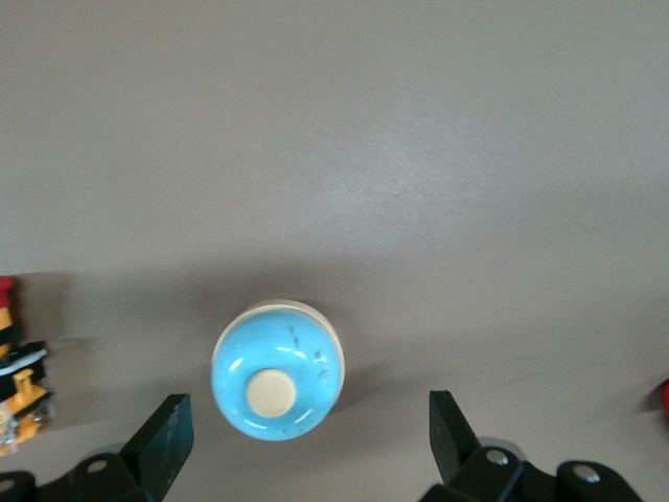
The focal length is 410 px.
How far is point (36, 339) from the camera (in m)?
0.198
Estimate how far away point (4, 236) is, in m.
0.193
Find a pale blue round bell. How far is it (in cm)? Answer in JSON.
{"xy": [277, 361], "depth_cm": 16.9}
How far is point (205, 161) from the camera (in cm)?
19.7
